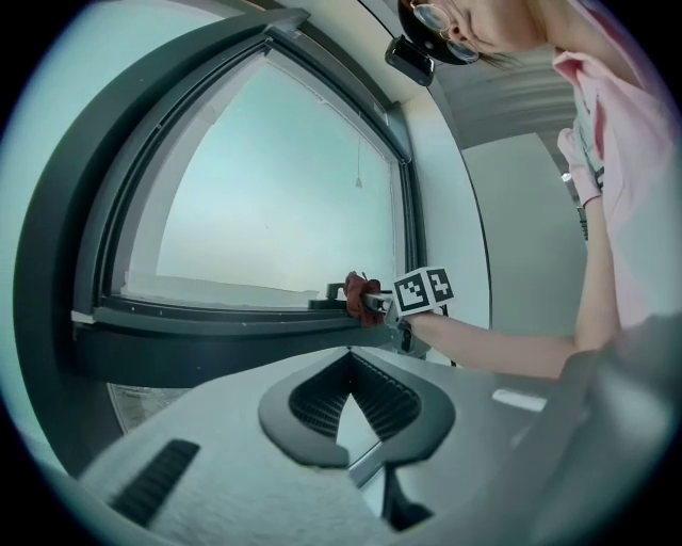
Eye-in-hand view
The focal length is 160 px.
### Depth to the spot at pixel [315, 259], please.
It's 382 millimetres away.

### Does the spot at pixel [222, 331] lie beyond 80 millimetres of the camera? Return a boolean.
true

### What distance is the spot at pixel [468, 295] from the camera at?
Its depth is about 567 millimetres.

